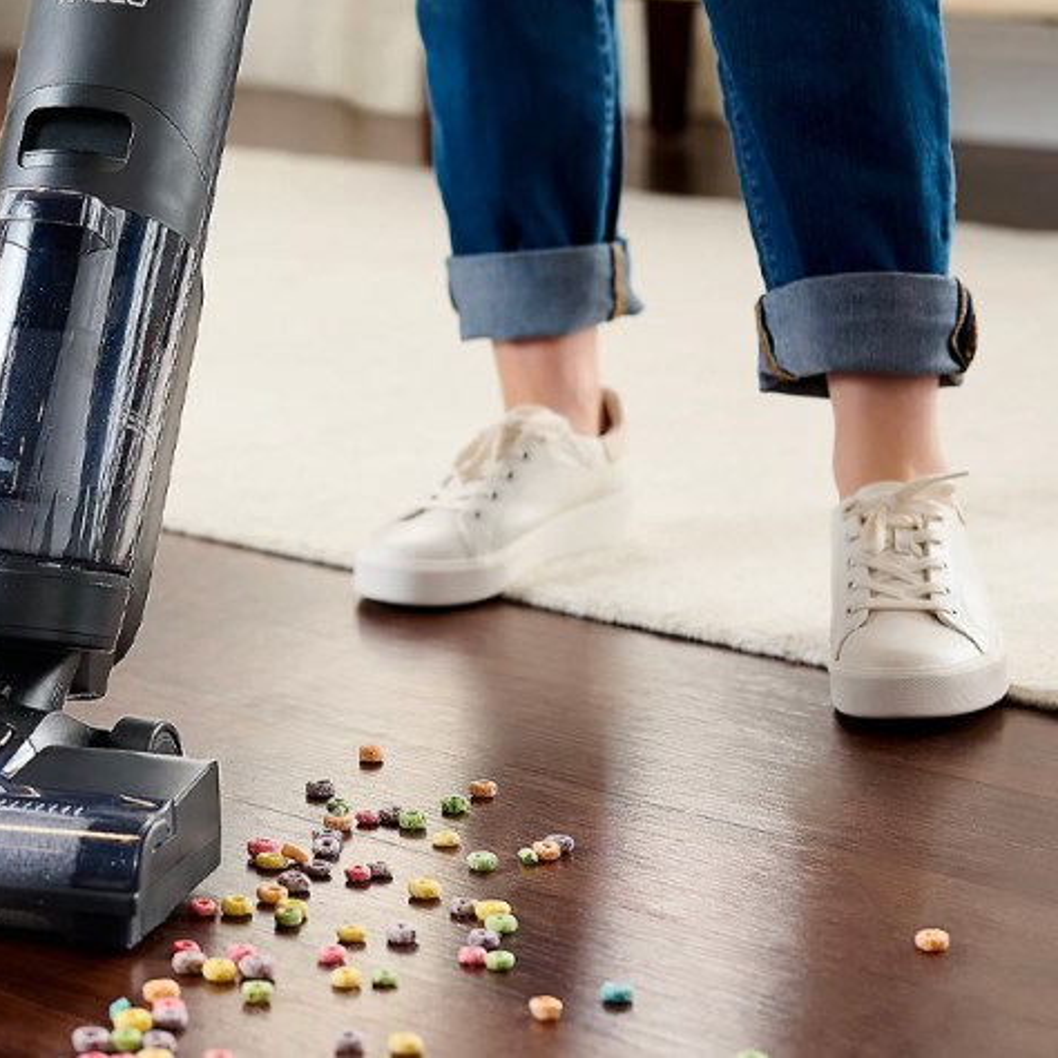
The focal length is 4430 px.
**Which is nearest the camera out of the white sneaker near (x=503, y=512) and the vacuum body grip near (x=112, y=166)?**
It looks like the vacuum body grip is nearer.

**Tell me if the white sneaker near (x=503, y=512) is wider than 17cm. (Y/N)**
N

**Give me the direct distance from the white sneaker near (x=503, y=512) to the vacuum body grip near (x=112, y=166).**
About 26.2in.

